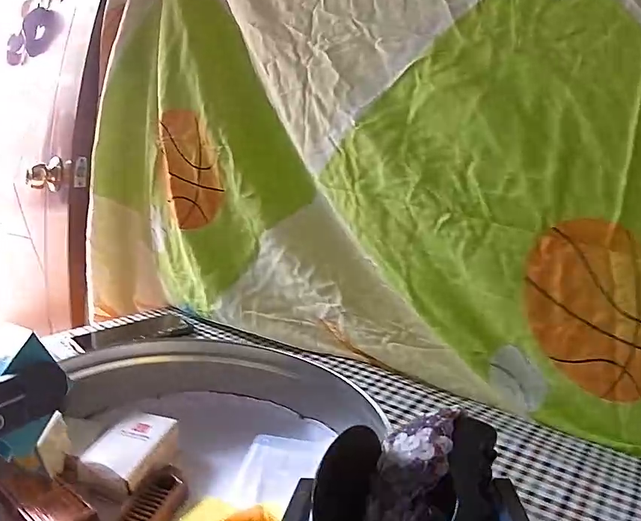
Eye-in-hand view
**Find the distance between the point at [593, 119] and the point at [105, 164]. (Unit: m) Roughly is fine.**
0.66 metres

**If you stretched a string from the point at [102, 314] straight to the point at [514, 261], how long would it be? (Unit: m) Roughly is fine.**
0.64 metres

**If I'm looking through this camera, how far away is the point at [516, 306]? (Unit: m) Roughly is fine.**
0.38 metres

